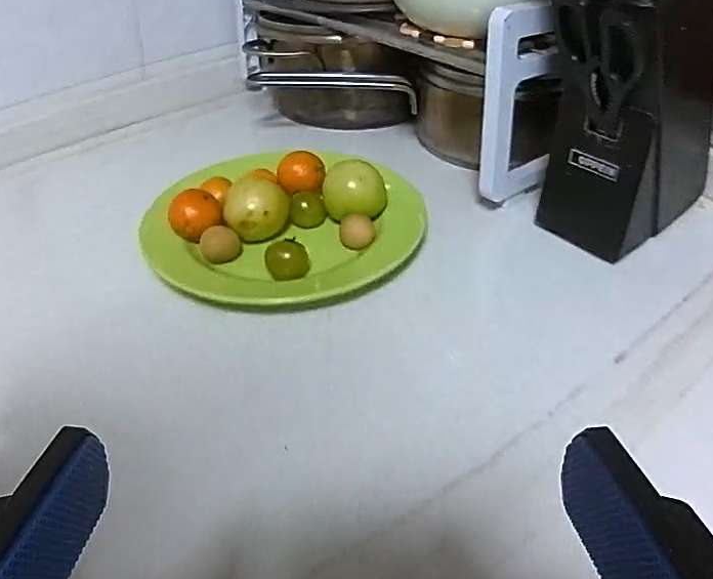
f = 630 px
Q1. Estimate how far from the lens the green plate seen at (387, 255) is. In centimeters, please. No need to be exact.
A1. 44

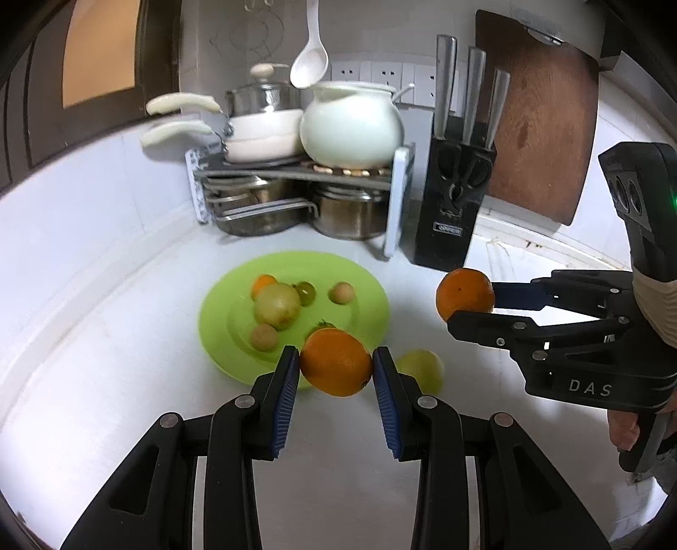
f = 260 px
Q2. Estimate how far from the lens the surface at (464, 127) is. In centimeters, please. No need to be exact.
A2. 24

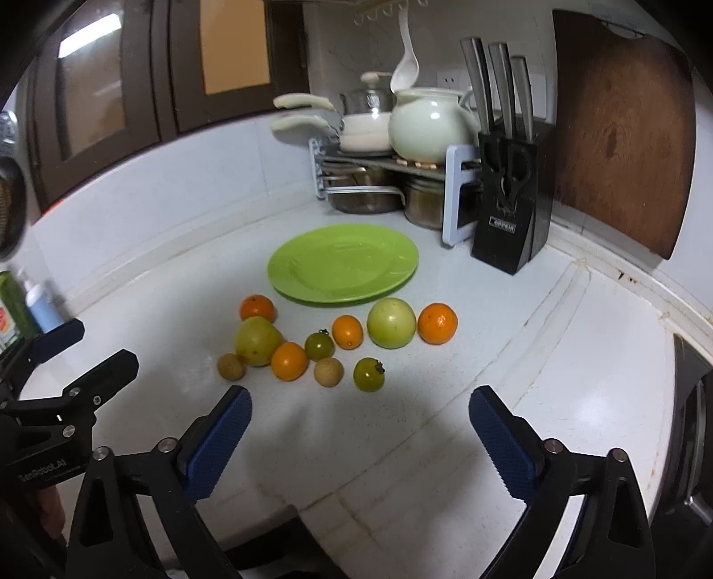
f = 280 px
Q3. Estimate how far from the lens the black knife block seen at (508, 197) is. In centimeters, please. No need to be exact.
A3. 32

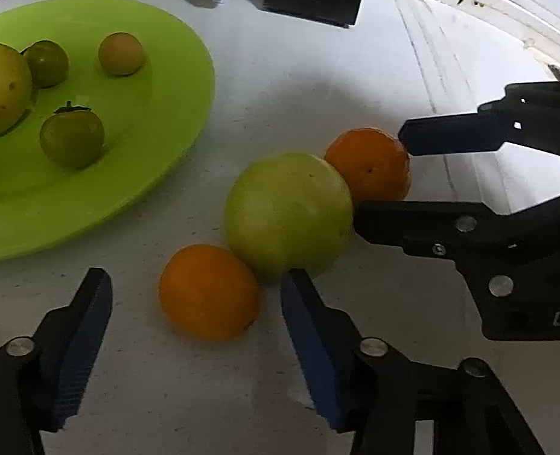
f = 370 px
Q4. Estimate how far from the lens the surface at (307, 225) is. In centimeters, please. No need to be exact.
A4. 12

